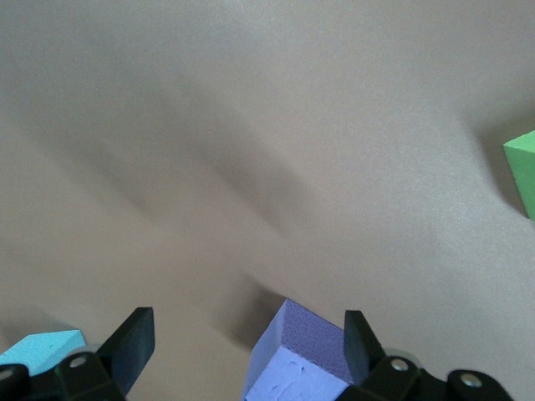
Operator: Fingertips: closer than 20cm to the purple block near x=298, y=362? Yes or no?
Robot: yes
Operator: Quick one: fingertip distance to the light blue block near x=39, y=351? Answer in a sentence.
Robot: The Euclidean distance from the gripper fingertips to the light blue block near x=39, y=351 is 233mm.
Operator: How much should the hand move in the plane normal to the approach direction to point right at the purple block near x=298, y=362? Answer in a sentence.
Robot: The in-plane displacement from the gripper axis to the purple block near x=298, y=362 amounts to 29mm to the right and 46mm down.
